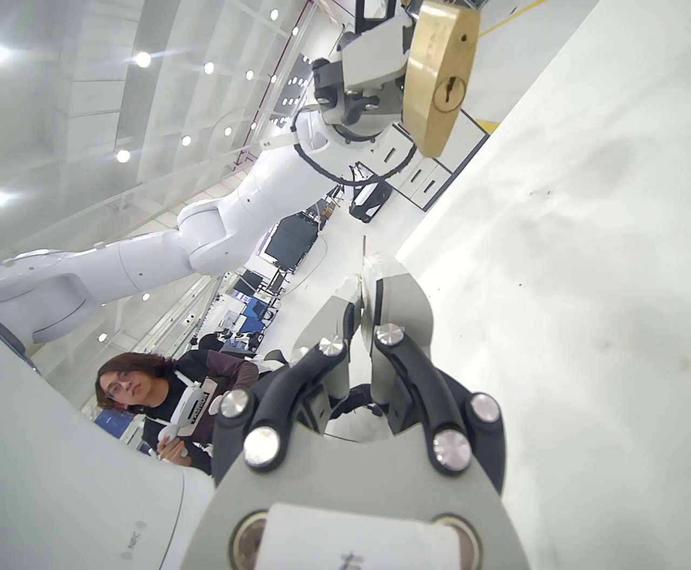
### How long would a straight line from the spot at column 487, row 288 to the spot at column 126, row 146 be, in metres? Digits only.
5.005

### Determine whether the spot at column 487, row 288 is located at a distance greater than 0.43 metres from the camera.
No

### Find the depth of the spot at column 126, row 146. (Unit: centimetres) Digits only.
351.0

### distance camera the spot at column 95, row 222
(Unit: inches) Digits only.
148.3

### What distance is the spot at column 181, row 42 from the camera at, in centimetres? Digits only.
323.3

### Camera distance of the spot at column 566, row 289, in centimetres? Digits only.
19.4

